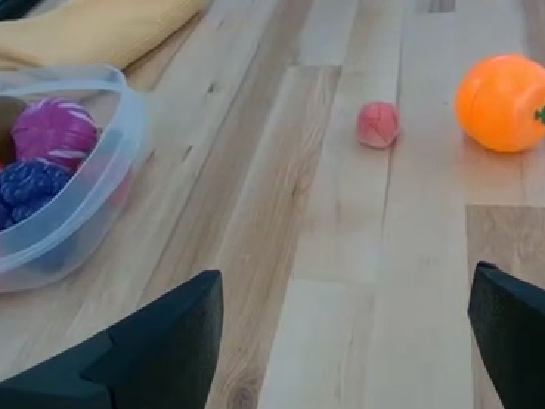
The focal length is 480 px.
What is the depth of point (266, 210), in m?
0.290
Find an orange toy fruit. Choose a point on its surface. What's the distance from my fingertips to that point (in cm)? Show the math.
Where the fingertips would meet: pixel (342, 290), depth ~ 11.0 cm
Orange toy fruit: pixel (508, 92), depth ~ 26.1 cm
Forward = object depth - fingertip depth = 26.1 - 11.0 = 15.1 cm
Right of the fingertips ~ 10.5 cm
Down from the fingertips ~ -8.2 cm
Total distance = sqrt(forward**2 + right**2 + down**2) = sqrt(15.1**2 + 10.5**2 + (-8.2)**2) = 20.1 cm
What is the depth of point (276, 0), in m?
0.495
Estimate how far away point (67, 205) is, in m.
0.243
